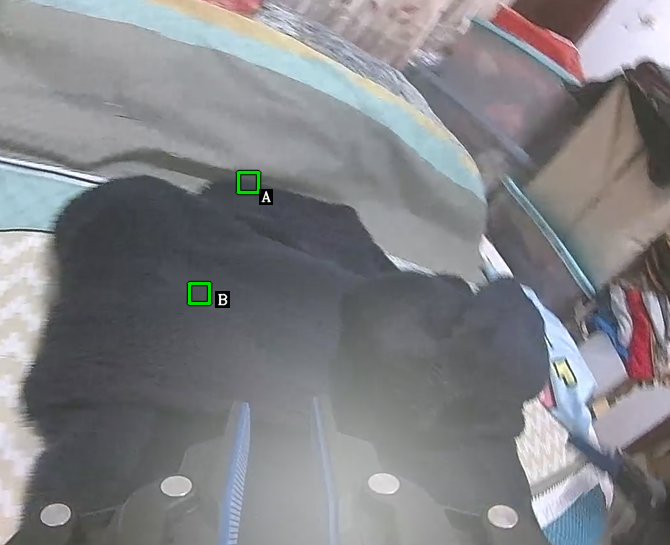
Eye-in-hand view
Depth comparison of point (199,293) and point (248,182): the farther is point (248,182).
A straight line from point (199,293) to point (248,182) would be 21.0cm long.
